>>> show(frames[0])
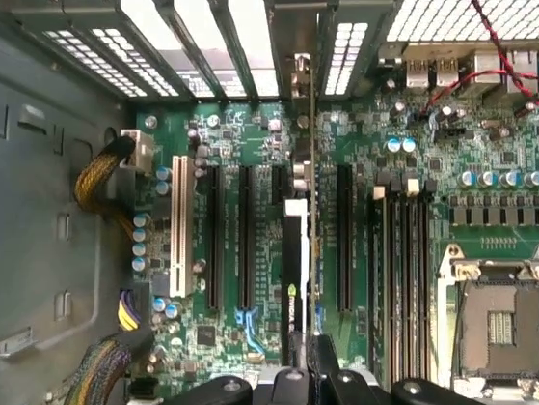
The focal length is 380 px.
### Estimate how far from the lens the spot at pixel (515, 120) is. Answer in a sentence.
The range from the camera to the spot at pixel (515, 120) is 23.3 cm.

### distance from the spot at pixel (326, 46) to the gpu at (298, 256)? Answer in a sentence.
Measured in 3D, the distance from the spot at pixel (326, 46) to the gpu at (298, 256) is 9.6 cm.

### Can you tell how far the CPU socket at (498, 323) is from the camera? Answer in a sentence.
Measured from the camera, the CPU socket at (498, 323) is 22.5 cm away.

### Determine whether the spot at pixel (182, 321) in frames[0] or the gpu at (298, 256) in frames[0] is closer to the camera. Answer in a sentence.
The nearer to the camera, of the spot at pixel (182, 321) in frames[0] and the gpu at (298, 256) in frames[0], is the gpu at (298, 256) in frames[0].

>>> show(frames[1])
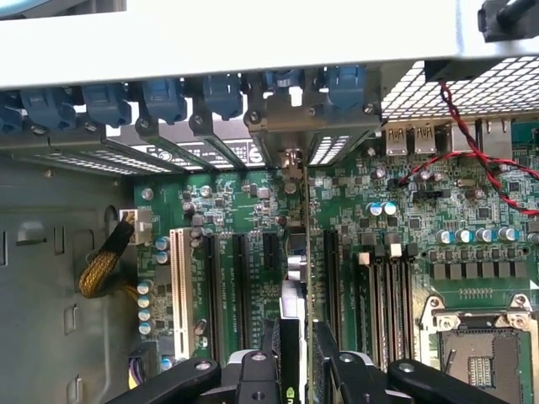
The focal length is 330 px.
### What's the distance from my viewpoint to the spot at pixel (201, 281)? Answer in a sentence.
The estimated depth of the spot at pixel (201, 281) from the camera is 23.0 cm.

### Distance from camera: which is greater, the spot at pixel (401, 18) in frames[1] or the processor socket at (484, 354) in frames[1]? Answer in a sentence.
Between the spot at pixel (401, 18) in frames[1] and the processor socket at (484, 354) in frames[1], the more distant from the lens is the processor socket at (484, 354) in frames[1].

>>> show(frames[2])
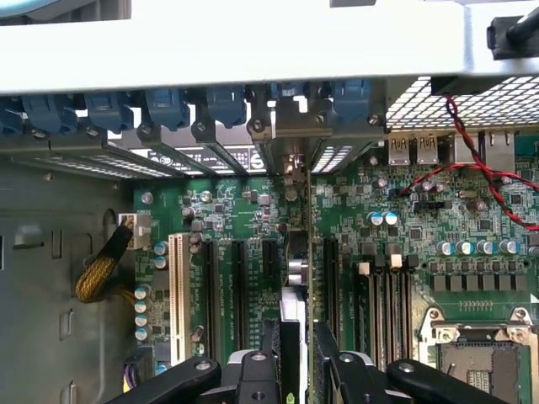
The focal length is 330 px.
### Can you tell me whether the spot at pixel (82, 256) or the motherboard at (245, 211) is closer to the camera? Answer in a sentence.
Of the two, the spot at pixel (82, 256) and the motherboard at (245, 211), the one nearest the camera is the spot at pixel (82, 256).

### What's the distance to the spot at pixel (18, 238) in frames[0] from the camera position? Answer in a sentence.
Relative to the camera, the spot at pixel (18, 238) in frames[0] sits at a depth of 15.9 cm.

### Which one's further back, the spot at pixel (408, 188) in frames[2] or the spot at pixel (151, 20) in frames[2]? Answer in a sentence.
Depth comparison of the spot at pixel (408, 188) in frames[2] and the spot at pixel (151, 20) in frames[2]: the farther is the spot at pixel (408, 188) in frames[2].

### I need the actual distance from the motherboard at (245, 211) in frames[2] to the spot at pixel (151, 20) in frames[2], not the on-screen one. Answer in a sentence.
The actual distance between the motherboard at (245, 211) in frames[2] and the spot at pixel (151, 20) in frames[2] is close to 15.9 cm.

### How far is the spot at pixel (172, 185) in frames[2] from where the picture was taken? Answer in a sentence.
Relative to the camera, the spot at pixel (172, 185) in frames[2] sits at a depth of 23.1 cm.

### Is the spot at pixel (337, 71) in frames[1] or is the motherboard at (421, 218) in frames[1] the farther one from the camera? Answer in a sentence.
Comparing the motherboard at (421, 218) in frames[1] and the spot at pixel (337, 71) in frames[1], the more distant object is the motherboard at (421, 218) in frames[1].

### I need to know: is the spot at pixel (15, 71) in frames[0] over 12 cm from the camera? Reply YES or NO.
YES.

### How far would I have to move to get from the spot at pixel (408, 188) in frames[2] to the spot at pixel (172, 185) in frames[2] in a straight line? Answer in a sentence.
Going straight from the spot at pixel (408, 188) in frames[2] to the spot at pixel (172, 185) in frames[2] covers 15.6 cm.

